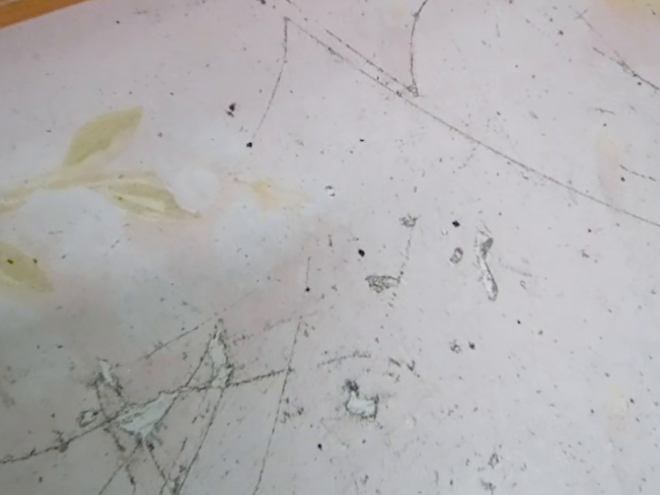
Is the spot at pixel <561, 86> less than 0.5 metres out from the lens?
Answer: Yep.
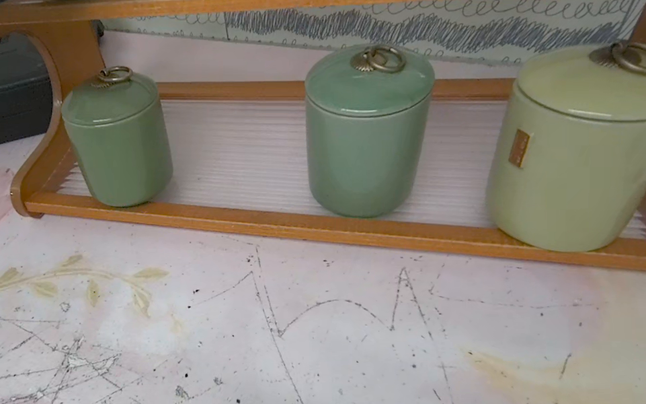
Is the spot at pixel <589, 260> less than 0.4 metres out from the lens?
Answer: Yep.
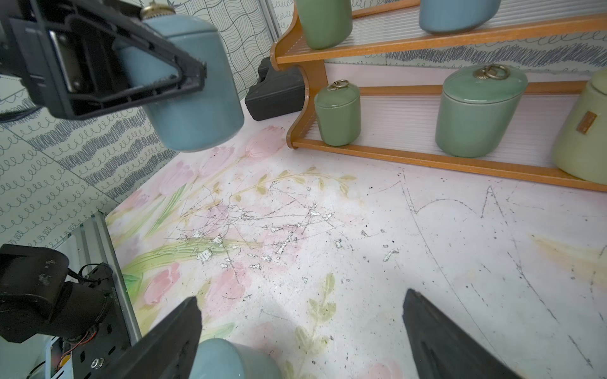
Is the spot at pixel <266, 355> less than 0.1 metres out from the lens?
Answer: Nope.
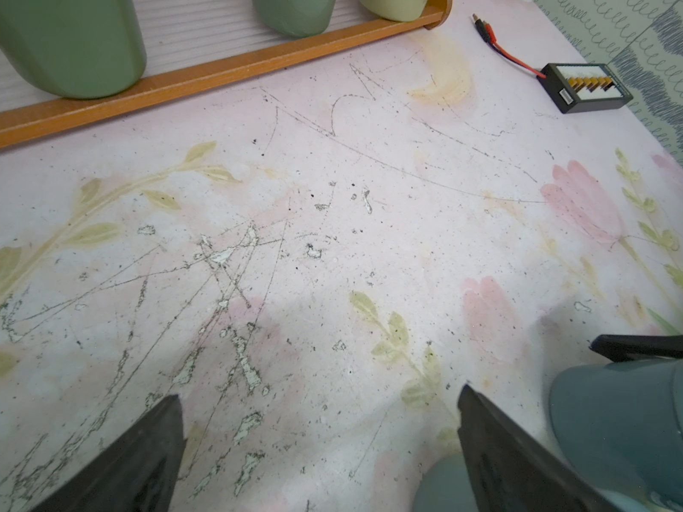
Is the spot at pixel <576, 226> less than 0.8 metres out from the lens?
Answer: Yep.
